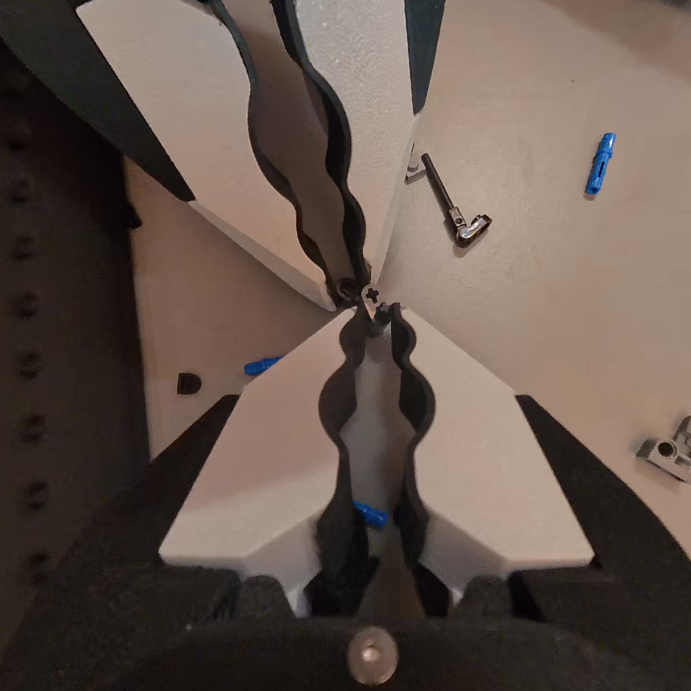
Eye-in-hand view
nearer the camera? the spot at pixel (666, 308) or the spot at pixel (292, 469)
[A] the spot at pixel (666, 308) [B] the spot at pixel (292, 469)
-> [B]
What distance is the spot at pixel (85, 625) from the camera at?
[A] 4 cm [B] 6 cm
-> [B]
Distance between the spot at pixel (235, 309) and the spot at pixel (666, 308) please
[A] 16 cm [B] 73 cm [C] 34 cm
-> [A]
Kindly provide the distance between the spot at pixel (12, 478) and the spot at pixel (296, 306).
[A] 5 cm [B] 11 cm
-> [B]
